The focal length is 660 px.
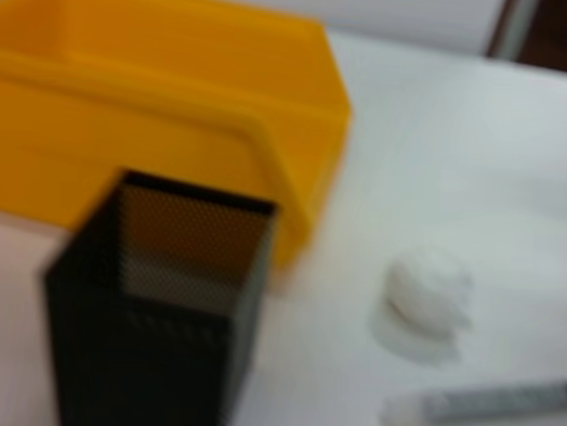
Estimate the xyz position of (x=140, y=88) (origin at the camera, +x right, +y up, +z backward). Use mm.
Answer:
(-71, 61, -328)

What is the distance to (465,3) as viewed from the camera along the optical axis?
719mm

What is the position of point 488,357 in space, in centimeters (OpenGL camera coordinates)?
(11.6, -8.2, -37.3)

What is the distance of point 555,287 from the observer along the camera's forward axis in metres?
0.428

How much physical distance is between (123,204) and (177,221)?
2.4cm

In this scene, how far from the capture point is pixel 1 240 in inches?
15.76

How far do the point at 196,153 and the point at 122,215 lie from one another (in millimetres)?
66

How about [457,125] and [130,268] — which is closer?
[130,268]

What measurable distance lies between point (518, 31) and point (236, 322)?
2.063 meters

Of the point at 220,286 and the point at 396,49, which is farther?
the point at 396,49

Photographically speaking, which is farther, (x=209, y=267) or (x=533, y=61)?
(x=533, y=61)

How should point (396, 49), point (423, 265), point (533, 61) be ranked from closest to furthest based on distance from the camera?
point (423, 265) → point (396, 49) → point (533, 61)

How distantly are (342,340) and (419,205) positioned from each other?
0.154m

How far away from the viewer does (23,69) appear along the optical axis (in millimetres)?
336

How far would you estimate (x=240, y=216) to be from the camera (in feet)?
0.940

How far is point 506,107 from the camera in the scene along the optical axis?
63.2 cm

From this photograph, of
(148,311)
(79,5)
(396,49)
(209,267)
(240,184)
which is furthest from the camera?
(396,49)

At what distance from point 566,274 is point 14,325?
34.2cm

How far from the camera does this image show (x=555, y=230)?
1.574ft

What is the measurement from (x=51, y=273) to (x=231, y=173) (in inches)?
5.19

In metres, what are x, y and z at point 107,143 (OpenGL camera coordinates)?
(-0.094, 0.037, -0.357)

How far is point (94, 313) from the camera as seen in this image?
0.771 feet

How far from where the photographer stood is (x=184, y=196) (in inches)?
11.31
